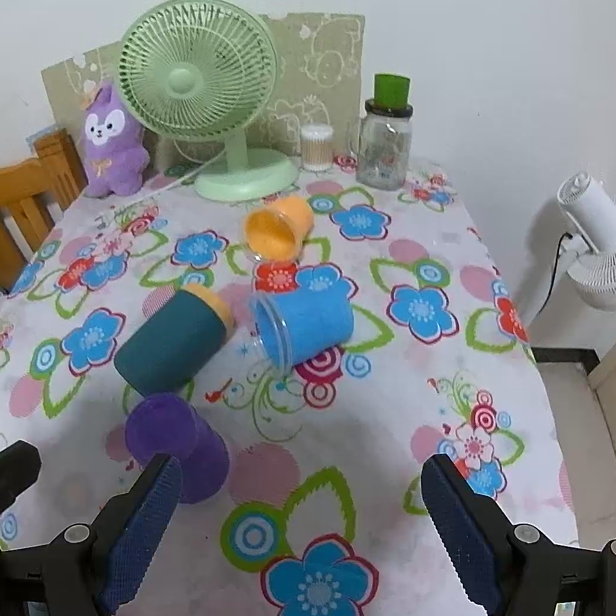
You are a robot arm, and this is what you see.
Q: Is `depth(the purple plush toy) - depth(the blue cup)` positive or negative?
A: Positive
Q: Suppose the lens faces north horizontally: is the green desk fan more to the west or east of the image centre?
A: West
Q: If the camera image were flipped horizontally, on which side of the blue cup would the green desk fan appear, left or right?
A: Right
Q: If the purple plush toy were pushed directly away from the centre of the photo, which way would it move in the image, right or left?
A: Left
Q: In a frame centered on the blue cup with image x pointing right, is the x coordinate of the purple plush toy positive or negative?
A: Negative
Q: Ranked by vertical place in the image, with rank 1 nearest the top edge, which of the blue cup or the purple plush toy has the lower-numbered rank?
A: The purple plush toy
